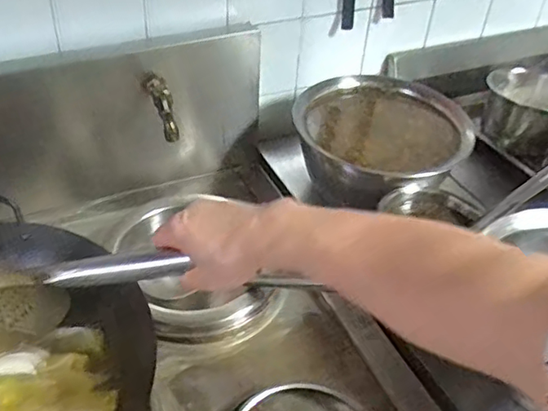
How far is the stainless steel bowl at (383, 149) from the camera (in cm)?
97.8
